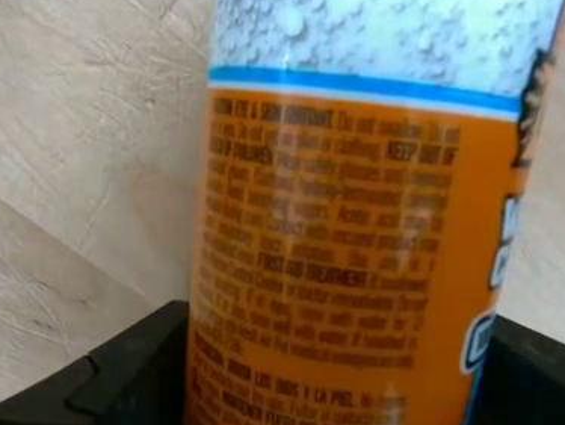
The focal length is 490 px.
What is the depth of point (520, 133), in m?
0.062
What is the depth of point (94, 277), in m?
0.085
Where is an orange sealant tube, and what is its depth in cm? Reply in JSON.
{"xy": [372, 259], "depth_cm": 6.1}
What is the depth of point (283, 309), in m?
0.063
